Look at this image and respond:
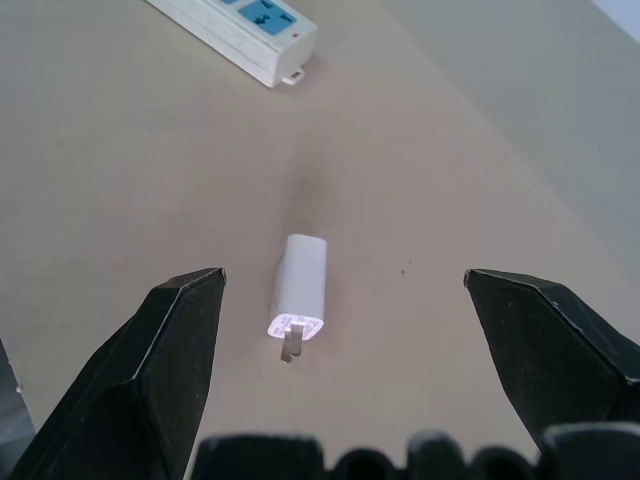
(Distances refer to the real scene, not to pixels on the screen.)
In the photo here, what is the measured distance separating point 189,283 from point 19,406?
153 mm

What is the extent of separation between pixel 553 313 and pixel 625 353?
1.2 cm

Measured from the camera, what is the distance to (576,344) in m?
0.065

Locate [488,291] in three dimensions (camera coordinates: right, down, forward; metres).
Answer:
(0.041, 0.012, 0.093)

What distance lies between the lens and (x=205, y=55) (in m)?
0.310

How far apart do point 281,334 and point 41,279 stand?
0.125m

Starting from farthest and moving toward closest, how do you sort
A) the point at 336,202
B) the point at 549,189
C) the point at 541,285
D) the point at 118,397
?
the point at 549,189 > the point at 336,202 > the point at 541,285 > the point at 118,397

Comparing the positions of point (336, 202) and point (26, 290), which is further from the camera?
point (336, 202)

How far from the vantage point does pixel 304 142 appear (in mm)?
304

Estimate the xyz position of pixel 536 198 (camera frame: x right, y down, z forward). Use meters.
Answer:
(0.215, -0.039, 0.377)

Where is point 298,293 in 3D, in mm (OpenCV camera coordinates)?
(-8, 28, 206)

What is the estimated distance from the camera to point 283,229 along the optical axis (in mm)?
261

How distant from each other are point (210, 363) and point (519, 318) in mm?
68

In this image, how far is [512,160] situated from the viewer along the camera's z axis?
1.286ft

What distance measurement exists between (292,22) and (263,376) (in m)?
0.253

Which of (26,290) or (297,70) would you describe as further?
(297,70)

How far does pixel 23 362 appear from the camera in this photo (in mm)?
179

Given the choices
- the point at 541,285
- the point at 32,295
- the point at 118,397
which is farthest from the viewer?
the point at 32,295

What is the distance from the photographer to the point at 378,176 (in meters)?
0.315

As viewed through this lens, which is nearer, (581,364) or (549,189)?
(581,364)

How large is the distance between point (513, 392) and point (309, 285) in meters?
0.136

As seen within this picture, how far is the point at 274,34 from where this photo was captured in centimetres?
28.5

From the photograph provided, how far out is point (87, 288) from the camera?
20.1 cm
